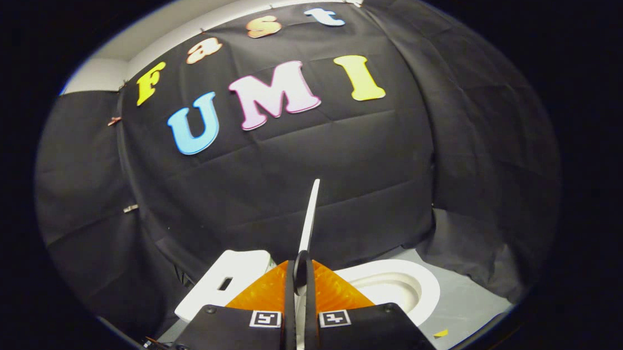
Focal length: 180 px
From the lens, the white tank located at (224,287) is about 32.3 cm away.
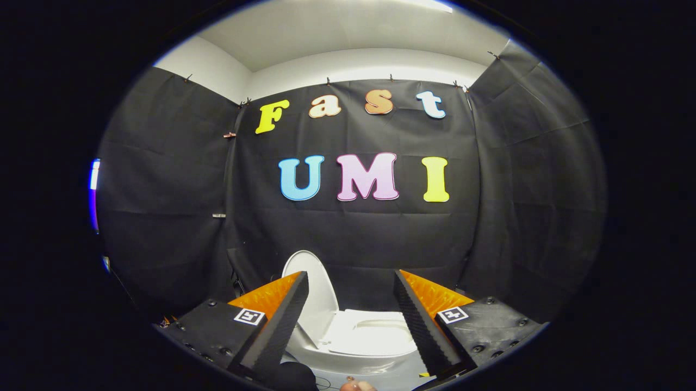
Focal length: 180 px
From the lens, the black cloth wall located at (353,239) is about 97.5 cm away.
